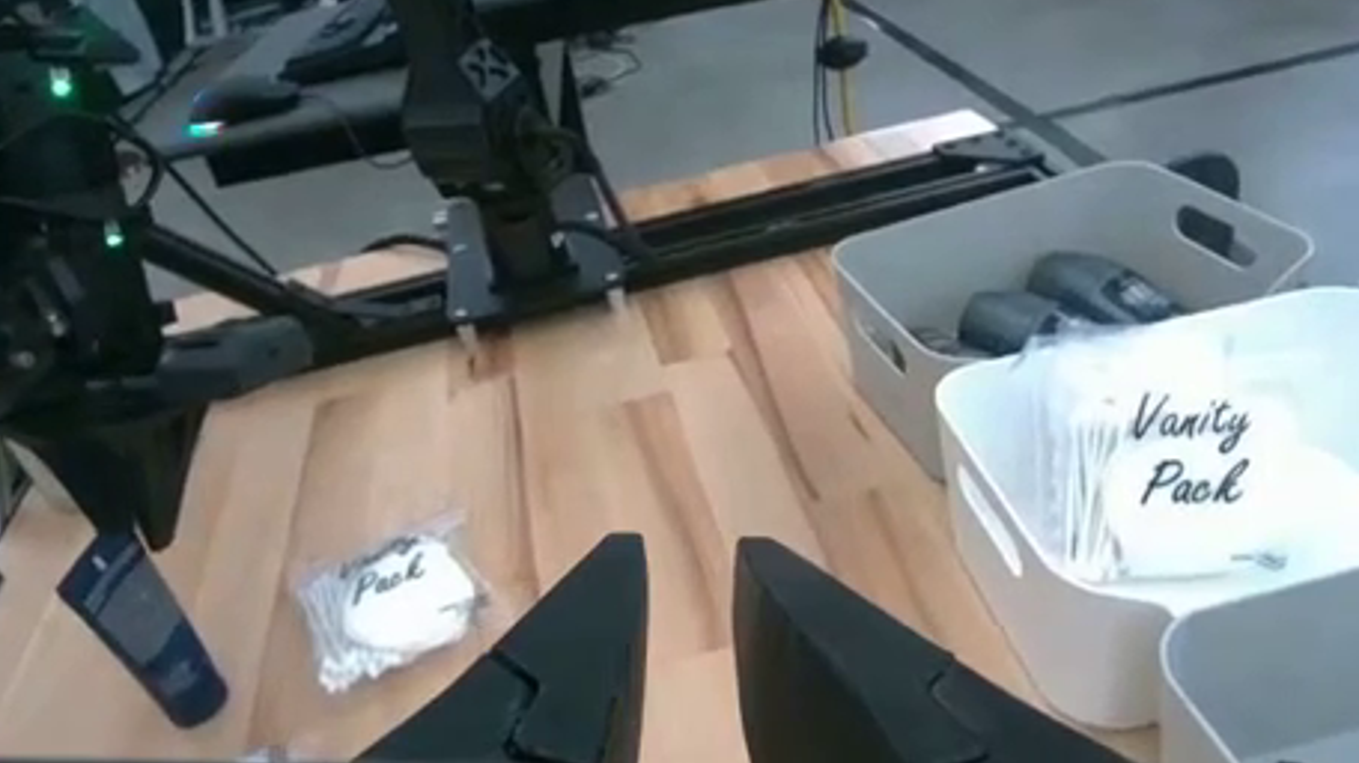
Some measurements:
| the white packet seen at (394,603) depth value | 45 cm |
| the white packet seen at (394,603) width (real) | 8 cm |
